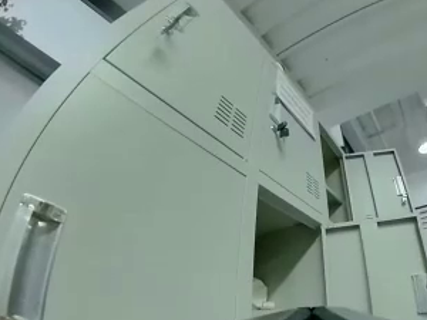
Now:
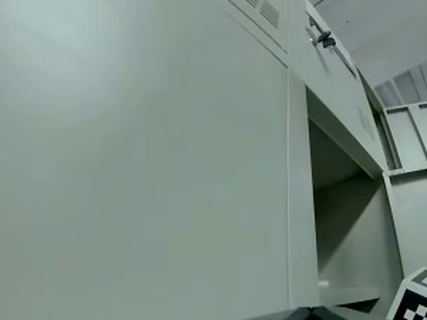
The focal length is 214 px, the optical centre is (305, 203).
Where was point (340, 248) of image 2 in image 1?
[287, 278]
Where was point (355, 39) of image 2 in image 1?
[331, 77]
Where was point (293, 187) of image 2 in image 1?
[240, 263]
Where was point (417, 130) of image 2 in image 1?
[369, 176]
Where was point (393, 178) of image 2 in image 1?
[328, 230]
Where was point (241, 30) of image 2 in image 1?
[215, 162]
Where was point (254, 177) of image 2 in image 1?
[220, 264]
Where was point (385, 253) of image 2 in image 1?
[317, 286]
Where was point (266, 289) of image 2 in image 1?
[223, 313]
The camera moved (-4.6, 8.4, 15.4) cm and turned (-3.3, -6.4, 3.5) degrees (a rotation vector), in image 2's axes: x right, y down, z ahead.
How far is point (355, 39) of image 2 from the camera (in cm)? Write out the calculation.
Same point in image 1: (331, 77)
Lens distortion: too large to triangulate
Depth by eye ≈ 142.1 cm
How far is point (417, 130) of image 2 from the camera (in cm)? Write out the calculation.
Same point in image 1: (369, 176)
Lens distortion: too large to triangulate
Depth by eye ≈ 73.3 cm
